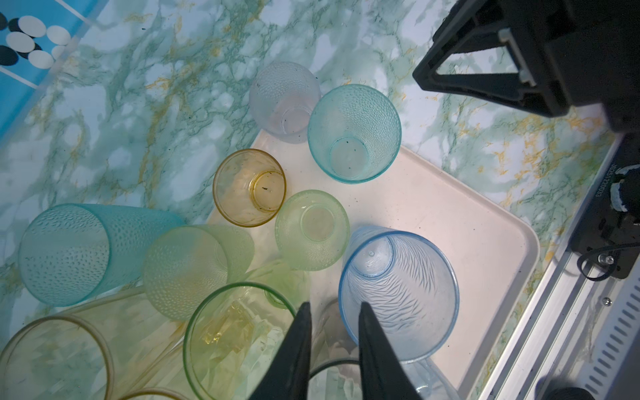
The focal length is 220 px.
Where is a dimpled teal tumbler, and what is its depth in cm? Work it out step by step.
Pixel: (85, 245)
Edge pixels: (84, 204), (116, 286)
Apparent size = sqrt((116 - 84)**2 + (286 - 204)**2) = 88 px
Actual size ~ 7.2 cm
Distance from the camera = focal length * actual size / apparent size = 220 * 7.2 / 88 = 18.0 cm
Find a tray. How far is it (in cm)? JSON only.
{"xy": [414, 199], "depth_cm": 29.7}
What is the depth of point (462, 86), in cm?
13.3
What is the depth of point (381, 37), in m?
0.32
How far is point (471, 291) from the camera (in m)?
0.29
